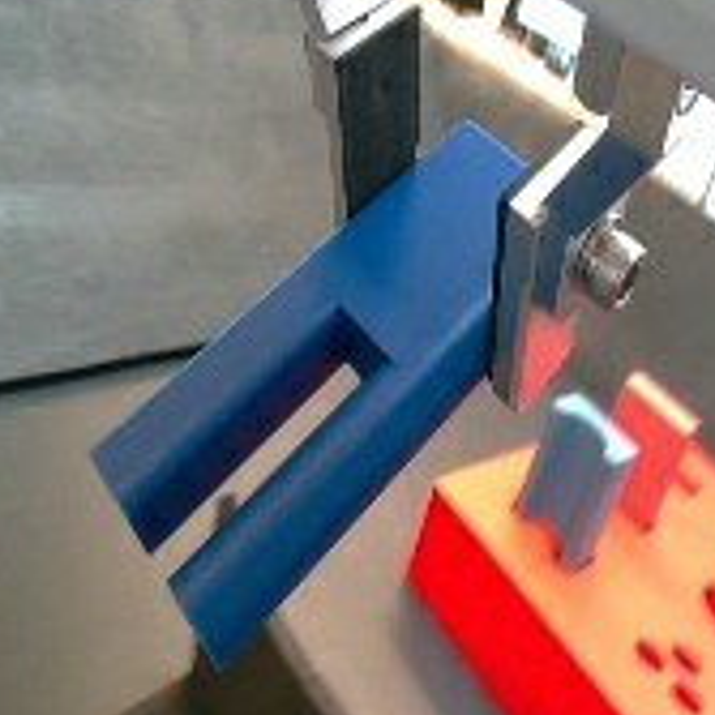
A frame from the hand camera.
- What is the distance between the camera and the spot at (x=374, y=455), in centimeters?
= 11.9
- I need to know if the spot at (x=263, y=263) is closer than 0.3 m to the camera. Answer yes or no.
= No.
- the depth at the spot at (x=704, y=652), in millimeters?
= 296
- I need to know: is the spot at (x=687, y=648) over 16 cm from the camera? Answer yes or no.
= Yes.
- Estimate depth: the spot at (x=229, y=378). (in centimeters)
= 12.9
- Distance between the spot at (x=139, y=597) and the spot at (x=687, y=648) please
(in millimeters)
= 251
